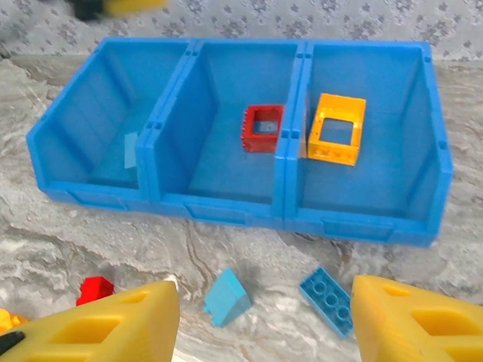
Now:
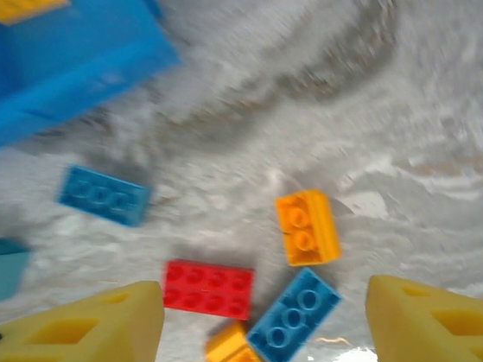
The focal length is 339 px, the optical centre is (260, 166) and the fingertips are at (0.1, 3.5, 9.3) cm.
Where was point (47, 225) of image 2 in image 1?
[271, 294]
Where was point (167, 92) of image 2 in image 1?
[399, 258]
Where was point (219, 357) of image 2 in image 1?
out of view
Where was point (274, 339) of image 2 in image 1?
out of view
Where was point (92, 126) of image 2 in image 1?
[335, 249]
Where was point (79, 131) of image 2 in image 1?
[324, 247]
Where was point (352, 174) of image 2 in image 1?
out of view
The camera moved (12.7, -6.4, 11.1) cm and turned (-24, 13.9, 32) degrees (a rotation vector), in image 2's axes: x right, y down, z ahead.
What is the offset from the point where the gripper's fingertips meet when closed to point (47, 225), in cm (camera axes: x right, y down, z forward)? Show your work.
In image 1: (271, 294)
Lens distortion: small
Corrected for the turn = (271, 294) rotated by (24, -13.9, -32) degrees = (218, 151)
Disparity in x = 218 - 47 = 171 px
Pixels from centre = 218 - 260 = -42 px
Depth = (focal length · move right - pixels from centre · move ahead) / disparity = (339 · 12.7 - (-42) · 11.1) / 171 = (4305.3 - (-466.2)) / 171 = 4771.5 / 171 = 27.9 cm
Right of the camera ≈ -17.7 cm
Down from the camera ≈ 4.9 cm
Offset = (right, down, depth) - fingertips = (-17.7, 4.9, 27.9) - (0.1, 3.5, 9.3) = (-17.8, 1.4, 18.6) cm
Would closing now pinch that exact spot? no
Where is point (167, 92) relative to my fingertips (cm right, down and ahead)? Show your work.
In image 1: (399, 258)
Lens distortion: small
Corrected for the turn = (399, 258) rotated by (24, -13.9, -32) degrees = (302, 57)
Disparity in x = 302 - 167 = 135 px
Pixels from centre = 302 - 260 = 42 px
Depth = (focal length · move right - pixels from centre · move ahead) / disparity = (339 · 12.7 - 42 · 11.1) / 135 = (4305.3 - 466.2) / 135 = 3839.1 / 135 = 28.4 cm
Right of the camera = (x - centre x) · depth / focal length = (167 - 260) · 28.4 / 339 = -7.8 cm
Down from the camera = (y - centre y) · depth / focal length = (92 - 166) · 28.4 / 339 = -6.2 cm
Offset = (right, down, depth) - fingertips = (-7.8, -6.2, 28.4) - (0.1, 3.5, 9.3) = (-7.9, -9.7, 19.1) cm
Would closing now pinch that exact spot? no
